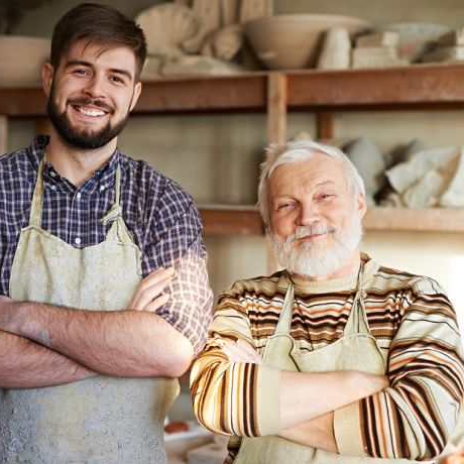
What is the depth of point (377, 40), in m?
2.615
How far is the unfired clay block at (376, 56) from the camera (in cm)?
260.0
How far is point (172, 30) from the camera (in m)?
3.215
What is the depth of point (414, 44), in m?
2.723
